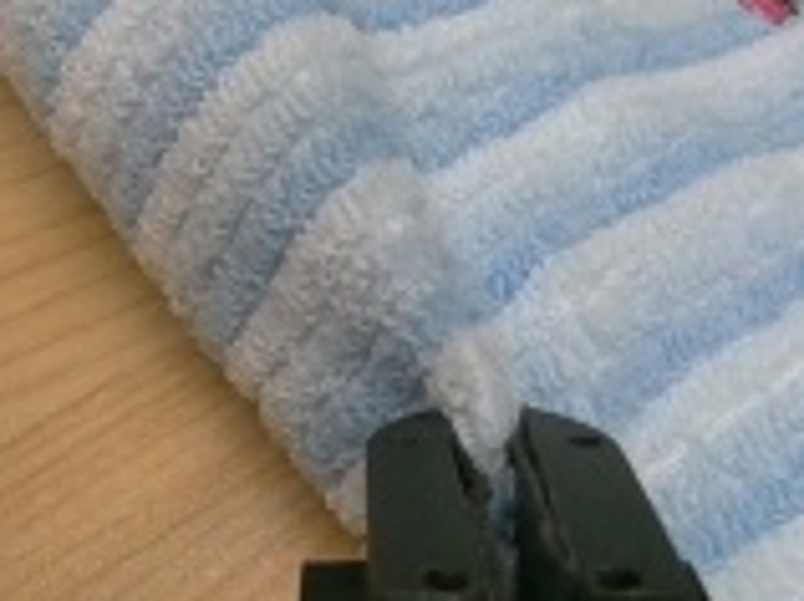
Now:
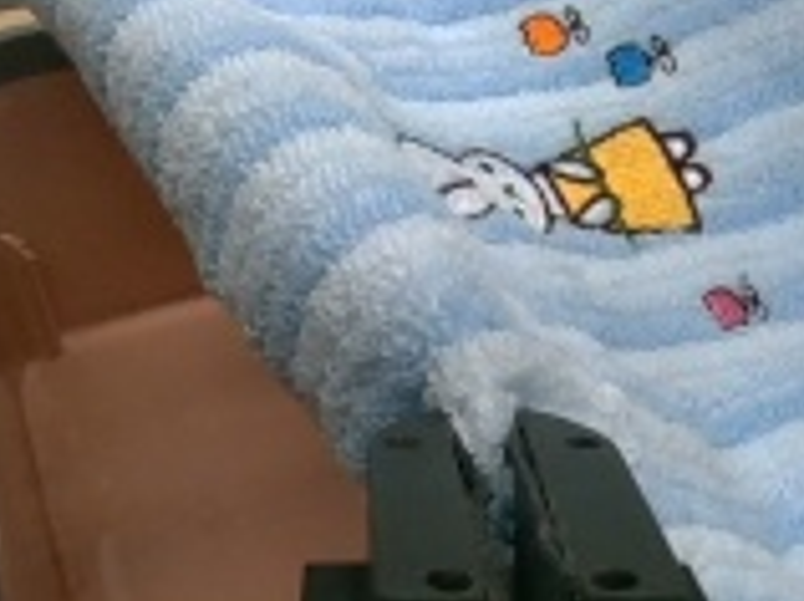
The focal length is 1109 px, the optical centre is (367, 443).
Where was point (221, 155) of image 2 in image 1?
moved
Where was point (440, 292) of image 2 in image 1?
moved
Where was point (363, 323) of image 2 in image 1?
moved
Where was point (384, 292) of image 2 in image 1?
moved
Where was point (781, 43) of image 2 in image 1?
out of view
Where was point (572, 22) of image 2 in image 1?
out of view
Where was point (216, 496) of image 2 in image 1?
out of view
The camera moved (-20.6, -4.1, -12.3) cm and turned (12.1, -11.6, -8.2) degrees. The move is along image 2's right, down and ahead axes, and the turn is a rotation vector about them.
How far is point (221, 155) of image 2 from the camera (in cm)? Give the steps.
Match in image 1: it moved, so can't triangulate
Depth by eye ≈ 13.6 cm
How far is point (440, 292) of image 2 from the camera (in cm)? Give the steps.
Match in image 1: it moved, so can't triangulate
Depth by eye ≈ 12.3 cm
